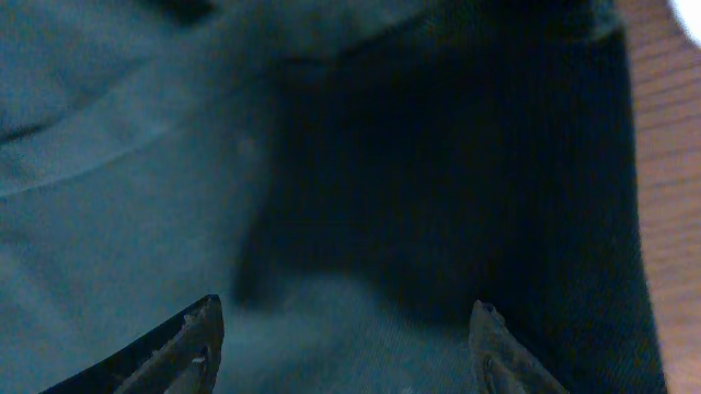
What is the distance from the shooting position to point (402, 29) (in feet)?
0.297

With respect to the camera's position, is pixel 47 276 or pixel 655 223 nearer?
pixel 655 223

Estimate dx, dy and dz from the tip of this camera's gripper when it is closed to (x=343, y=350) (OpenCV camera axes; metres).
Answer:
(-0.001, 0.015, 0.020)

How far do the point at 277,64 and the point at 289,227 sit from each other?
0.048 meters

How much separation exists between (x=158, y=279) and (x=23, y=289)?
2.62 inches

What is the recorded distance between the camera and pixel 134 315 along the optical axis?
133 millimetres

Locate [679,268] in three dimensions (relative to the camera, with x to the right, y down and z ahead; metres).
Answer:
(0.084, 0.019, 0.089)

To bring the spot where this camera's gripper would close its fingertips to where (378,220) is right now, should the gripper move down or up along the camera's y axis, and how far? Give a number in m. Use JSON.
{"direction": "up", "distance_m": 0.028}

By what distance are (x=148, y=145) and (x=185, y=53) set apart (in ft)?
0.108

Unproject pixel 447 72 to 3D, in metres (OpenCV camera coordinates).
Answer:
(0.026, -0.031, 0.091)

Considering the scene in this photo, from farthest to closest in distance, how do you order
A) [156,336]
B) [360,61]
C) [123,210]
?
[123,210]
[360,61]
[156,336]

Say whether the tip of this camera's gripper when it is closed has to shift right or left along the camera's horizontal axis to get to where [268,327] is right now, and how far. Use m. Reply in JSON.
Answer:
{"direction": "left", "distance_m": 0.026}

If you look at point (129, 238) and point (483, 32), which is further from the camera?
point (129, 238)

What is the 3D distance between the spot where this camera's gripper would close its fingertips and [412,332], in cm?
2.5

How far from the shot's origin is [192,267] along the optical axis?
0.400ft

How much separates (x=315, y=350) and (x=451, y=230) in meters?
0.060

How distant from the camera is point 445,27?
8.9 centimetres

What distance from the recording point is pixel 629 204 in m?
0.089

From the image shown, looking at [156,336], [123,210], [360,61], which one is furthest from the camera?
[123,210]

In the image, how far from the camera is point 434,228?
10.0 centimetres

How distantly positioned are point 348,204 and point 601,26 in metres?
0.075

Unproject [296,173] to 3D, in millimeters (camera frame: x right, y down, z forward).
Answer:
(-15, -6, 106)

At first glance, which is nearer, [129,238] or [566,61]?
[566,61]

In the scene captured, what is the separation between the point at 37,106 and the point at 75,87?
19 millimetres

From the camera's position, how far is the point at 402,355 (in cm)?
11.0

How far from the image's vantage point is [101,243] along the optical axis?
0.424 feet

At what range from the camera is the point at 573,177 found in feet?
0.295
